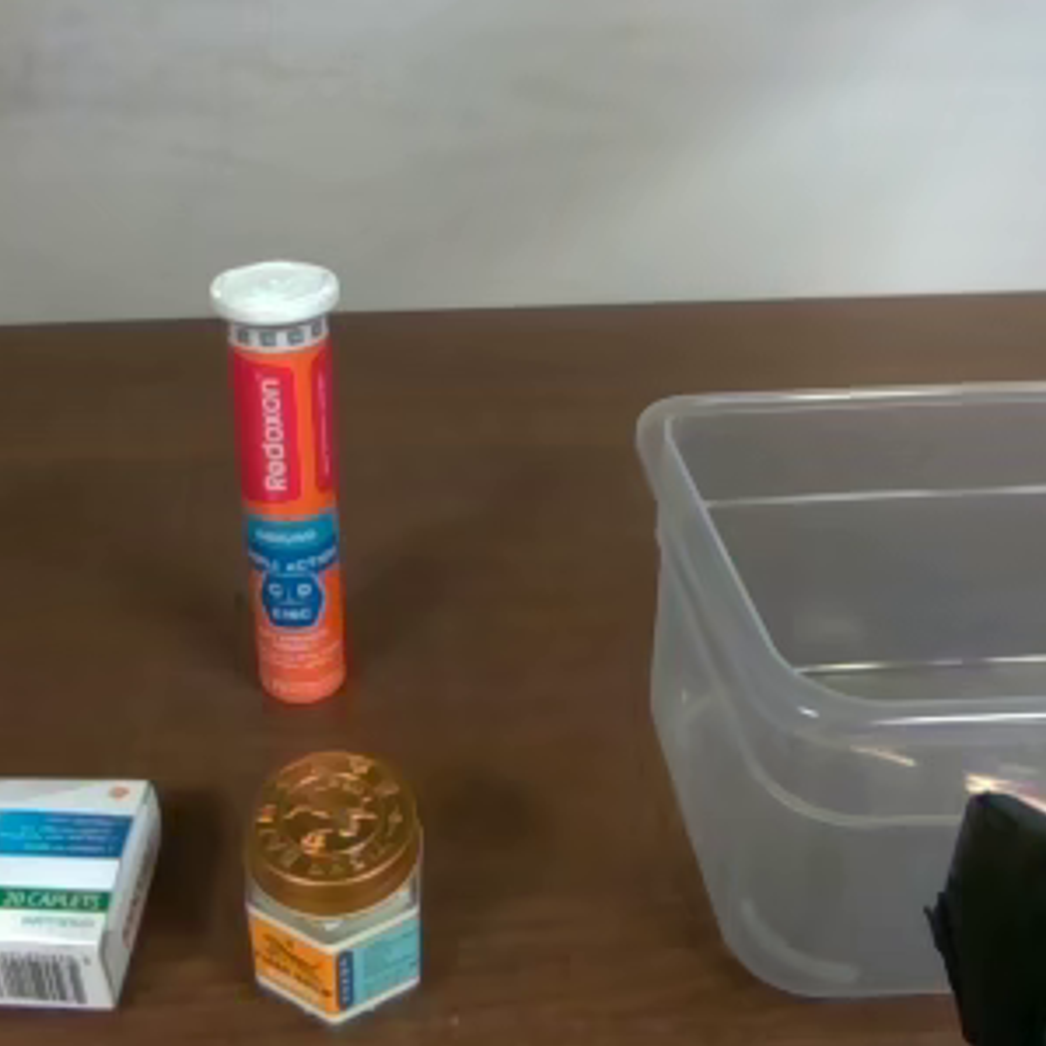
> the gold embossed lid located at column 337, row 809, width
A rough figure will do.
4 centimetres
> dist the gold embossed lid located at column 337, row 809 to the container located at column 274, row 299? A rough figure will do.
13 centimetres
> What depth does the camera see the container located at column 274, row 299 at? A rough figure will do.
29 centimetres
